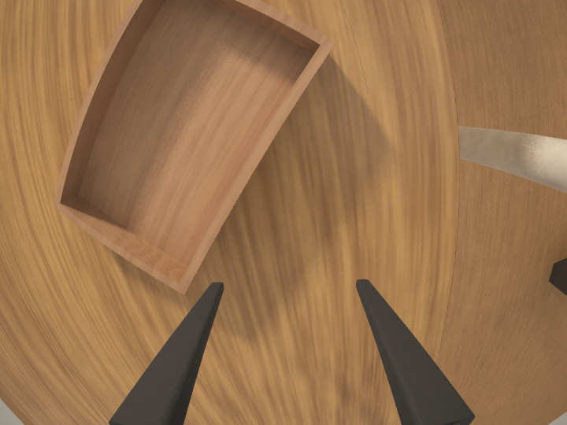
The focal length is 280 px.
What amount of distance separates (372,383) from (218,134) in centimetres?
23.4

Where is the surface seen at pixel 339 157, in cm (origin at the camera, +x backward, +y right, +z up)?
(-15.2, 3.1, 3.1)

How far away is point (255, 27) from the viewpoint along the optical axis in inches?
5.01

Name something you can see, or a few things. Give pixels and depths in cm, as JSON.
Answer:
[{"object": "tray", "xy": [182, 125], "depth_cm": 14.4}]

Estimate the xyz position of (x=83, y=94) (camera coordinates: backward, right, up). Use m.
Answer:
(-0.139, -0.130, 0.076)

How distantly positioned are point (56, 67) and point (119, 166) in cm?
9.4

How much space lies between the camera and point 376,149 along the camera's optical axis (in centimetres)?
15.0

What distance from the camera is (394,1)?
0.12m

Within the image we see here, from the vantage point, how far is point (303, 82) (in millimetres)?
118

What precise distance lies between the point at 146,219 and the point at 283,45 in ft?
0.42

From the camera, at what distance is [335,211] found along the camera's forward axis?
16.1 cm

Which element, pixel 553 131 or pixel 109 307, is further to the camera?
pixel 553 131

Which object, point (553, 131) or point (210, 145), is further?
point (553, 131)

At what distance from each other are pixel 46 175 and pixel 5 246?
0.11 m

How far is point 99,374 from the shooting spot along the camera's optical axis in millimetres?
221

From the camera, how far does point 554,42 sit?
0.70 meters

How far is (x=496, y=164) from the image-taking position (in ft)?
1.57

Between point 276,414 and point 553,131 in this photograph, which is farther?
point 553,131
